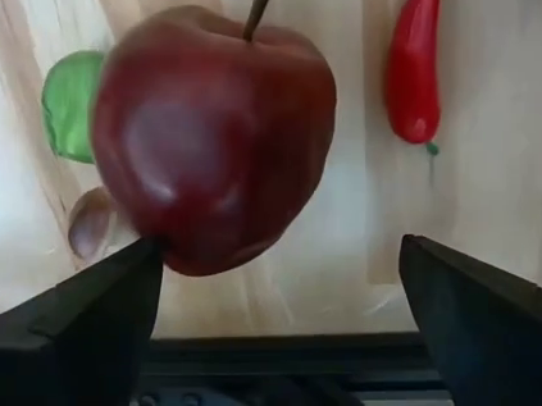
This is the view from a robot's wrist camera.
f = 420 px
Prompt: Facing the camera, which way do I nudge the red chili seen at (414, 60) so it gets nearer the dark red apple seen at (210, 137), my left or right?
Response: Right

Prompt: To approach the dark red apple seen at (210, 137) from the side facing the red chili seen at (414, 60), do I come in from the right or left, in the camera view?
Response: Right

